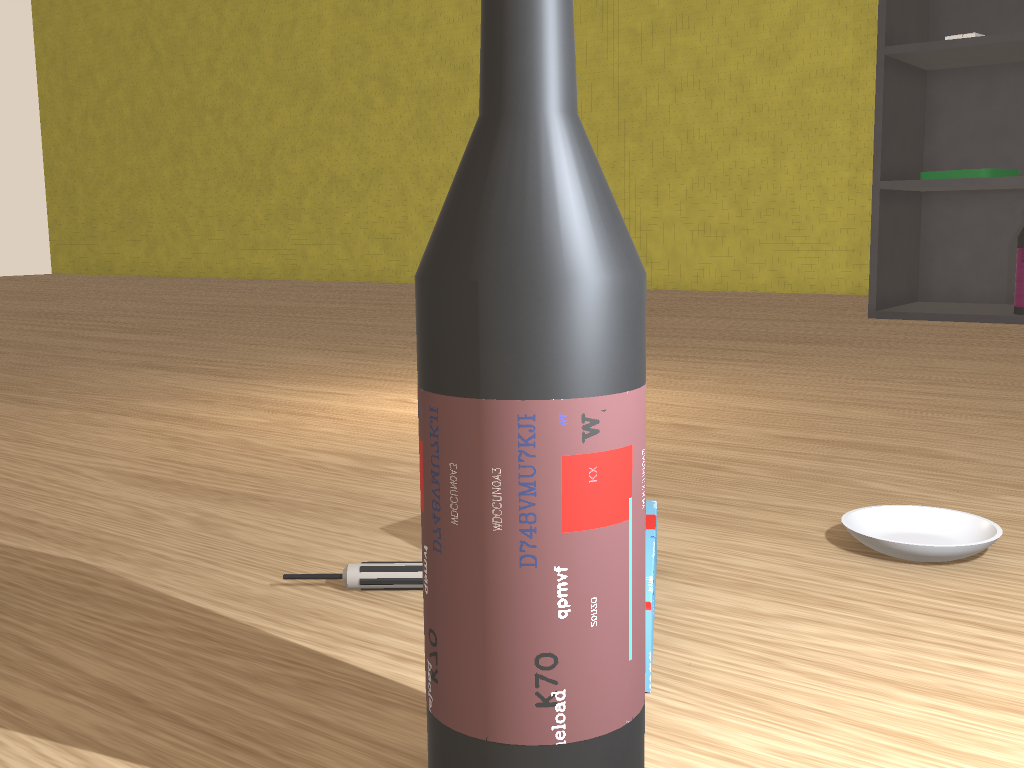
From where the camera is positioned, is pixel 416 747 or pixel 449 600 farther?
pixel 416 747

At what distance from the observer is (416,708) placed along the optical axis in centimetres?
45.8

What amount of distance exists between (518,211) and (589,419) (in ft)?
0.218

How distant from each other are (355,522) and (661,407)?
0.529 meters

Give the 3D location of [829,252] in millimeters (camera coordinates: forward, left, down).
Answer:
(2972, -873, -362)

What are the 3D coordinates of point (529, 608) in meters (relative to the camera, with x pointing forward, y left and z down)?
(0.334, -0.005, 0.069)

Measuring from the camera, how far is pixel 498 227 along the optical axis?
32.5 cm

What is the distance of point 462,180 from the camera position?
1.112 feet

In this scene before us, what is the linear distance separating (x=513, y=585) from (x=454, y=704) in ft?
0.159

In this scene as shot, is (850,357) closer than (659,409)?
No

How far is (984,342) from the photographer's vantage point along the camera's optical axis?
5.815 feet

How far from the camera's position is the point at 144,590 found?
61.3 cm

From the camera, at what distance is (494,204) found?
1.074 feet

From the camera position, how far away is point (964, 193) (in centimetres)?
237.3

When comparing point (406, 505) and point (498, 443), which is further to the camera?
point (406, 505)

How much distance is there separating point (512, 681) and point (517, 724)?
0.56 inches

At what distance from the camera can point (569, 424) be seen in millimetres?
327
